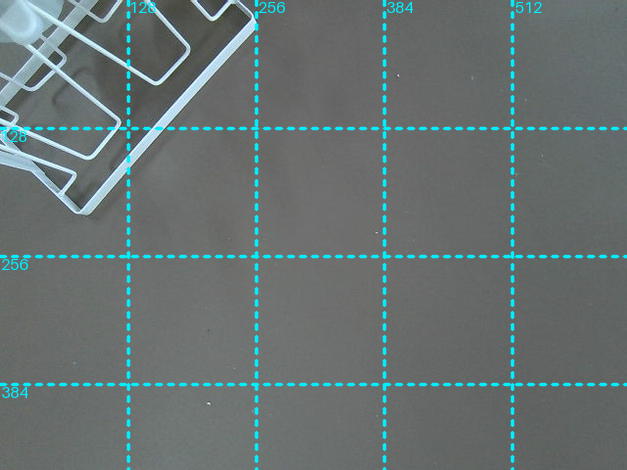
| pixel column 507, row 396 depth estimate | 36.7 cm |
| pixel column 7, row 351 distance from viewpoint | 40.7 cm |
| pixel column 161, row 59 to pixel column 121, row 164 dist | 9.9 cm |
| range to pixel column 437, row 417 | 37.1 cm |
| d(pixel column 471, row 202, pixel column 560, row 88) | 11.7 cm |
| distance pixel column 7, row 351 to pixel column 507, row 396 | 43.4 cm |
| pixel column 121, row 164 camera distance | 39.6 cm |
